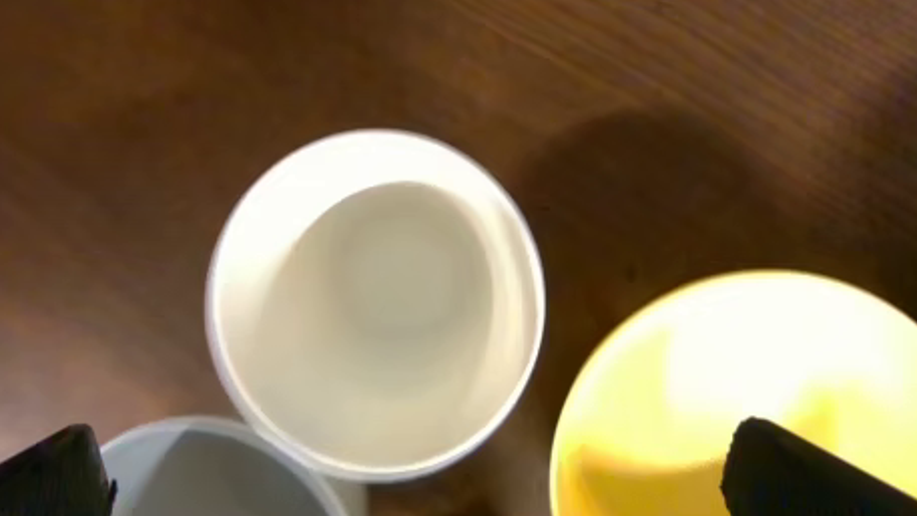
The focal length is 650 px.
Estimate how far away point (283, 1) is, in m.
0.235
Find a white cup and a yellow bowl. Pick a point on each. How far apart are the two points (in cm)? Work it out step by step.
White cup: pixel (374, 276), depth ≈ 23.1 cm
Yellow bowl: pixel (775, 346), depth ≈ 21.6 cm
Difference across the image ≈ 13.7 cm
Depth difference = 23.1 − 21.6 = 1.5 cm
Straight-line distance = √(difference across the image² + depth difference²) = √(13.7² + 1.5²) = 13.8 cm
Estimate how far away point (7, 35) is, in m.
0.242
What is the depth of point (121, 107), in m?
0.238
